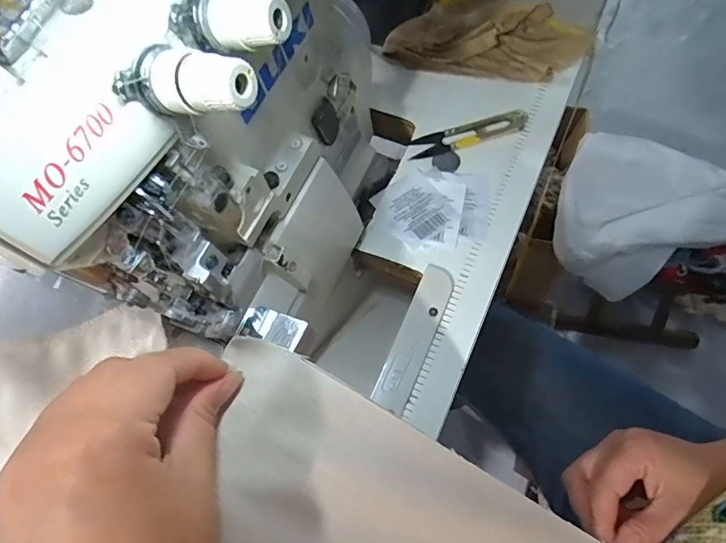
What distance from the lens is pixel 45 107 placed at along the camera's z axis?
16.5 centimetres

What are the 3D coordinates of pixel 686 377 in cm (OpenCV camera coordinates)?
(75.4, 24.6, 107.1)

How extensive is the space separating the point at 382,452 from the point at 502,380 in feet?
0.953

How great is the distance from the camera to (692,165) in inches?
35.22

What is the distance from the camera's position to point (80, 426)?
16.6 cm

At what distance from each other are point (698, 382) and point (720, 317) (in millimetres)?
164

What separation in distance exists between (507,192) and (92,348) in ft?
1.016

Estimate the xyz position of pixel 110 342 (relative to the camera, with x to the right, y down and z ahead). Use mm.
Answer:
(-132, 38, 258)

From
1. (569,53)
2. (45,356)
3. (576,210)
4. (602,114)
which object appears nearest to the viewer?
(45,356)

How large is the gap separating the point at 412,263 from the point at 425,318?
0.047 metres

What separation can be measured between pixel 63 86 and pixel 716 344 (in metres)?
1.299

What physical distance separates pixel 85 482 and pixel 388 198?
0.290 m

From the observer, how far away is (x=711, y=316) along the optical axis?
1091mm

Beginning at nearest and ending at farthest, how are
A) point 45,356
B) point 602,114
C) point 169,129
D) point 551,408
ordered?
point 169,129 < point 45,356 < point 551,408 < point 602,114

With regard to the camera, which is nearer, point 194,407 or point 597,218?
point 194,407

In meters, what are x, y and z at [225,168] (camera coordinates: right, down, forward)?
(-0.068, -0.051, 0.244)

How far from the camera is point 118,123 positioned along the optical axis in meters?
0.183

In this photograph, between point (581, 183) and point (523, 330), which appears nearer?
point (523, 330)

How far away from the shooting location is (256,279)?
0.928ft

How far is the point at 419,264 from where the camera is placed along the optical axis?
365 mm

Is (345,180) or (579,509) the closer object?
(579,509)

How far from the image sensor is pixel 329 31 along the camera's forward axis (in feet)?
0.976

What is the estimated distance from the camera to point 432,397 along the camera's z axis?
1.066 feet
